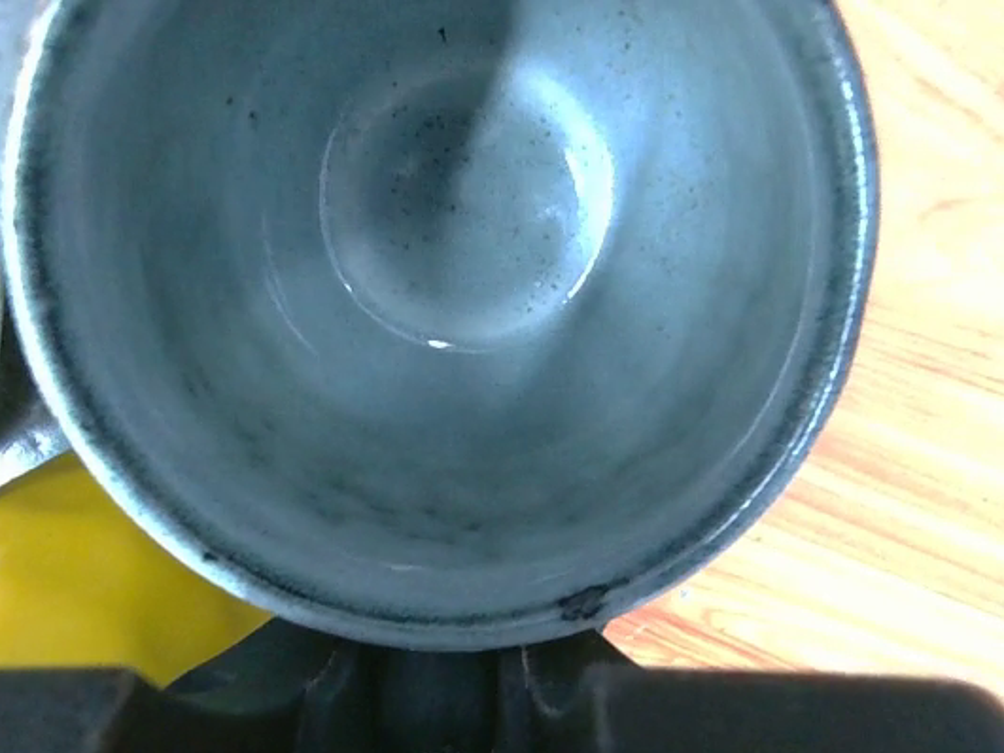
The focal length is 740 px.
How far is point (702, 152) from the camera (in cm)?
9.7
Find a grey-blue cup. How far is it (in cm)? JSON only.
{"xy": [441, 313], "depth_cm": 12.5}
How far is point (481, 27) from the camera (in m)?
0.111
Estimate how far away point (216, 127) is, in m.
0.098
